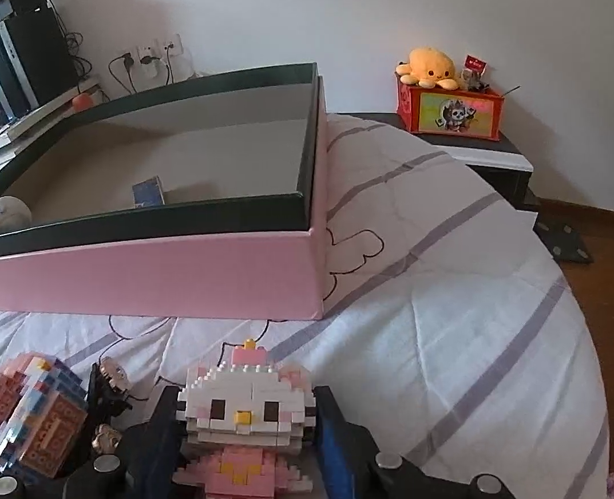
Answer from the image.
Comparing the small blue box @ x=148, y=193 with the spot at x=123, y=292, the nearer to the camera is the spot at x=123, y=292.
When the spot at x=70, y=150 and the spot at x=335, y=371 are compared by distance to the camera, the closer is the spot at x=335, y=371.
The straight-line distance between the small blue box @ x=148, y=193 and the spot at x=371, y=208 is 13 cm.
